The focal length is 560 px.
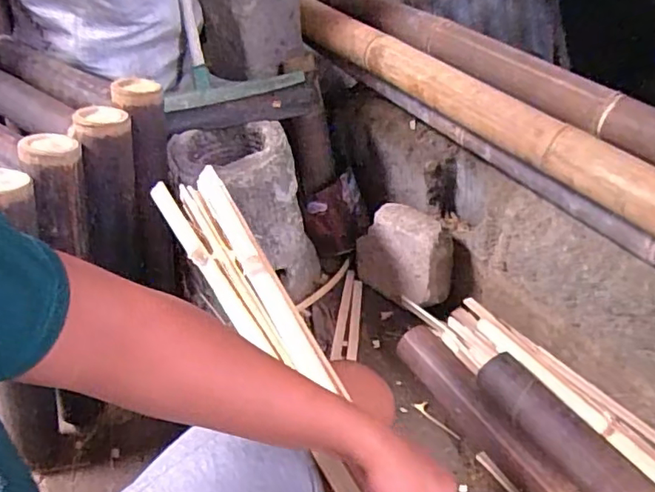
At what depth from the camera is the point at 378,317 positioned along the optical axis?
1.125 meters

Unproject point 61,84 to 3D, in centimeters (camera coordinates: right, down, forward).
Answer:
(-42.5, -25.8, 88.4)

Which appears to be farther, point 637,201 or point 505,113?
point 505,113

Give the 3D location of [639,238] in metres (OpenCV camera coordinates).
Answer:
(0.412, -0.010, 0.749)

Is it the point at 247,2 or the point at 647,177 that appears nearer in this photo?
the point at 647,177

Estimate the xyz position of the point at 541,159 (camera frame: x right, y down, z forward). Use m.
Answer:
(0.293, -0.118, 0.776)

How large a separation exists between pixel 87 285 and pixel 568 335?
772 millimetres

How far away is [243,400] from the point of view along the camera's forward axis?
436 millimetres

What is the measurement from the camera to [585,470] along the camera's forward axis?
0.753 metres

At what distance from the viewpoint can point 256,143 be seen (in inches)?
39.61

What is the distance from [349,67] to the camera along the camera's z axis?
41.55 inches

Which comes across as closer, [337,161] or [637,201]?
[637,201]

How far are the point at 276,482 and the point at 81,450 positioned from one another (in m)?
0.560

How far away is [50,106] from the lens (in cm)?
84.9

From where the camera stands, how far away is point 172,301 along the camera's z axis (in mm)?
441

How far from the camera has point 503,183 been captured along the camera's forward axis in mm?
950

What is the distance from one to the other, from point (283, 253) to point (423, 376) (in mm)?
331

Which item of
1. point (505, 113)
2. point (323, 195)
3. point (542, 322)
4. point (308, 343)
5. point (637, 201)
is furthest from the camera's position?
point (323, 195)

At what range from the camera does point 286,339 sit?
2.000 ft

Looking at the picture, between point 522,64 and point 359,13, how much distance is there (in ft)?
1.315

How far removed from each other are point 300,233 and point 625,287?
546mm

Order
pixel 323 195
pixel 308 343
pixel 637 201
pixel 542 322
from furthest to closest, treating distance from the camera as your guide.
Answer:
pixel 323 195 > pixel 542 322 > pixel 637 201 > pixel 308 343

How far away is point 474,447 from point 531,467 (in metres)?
0.113
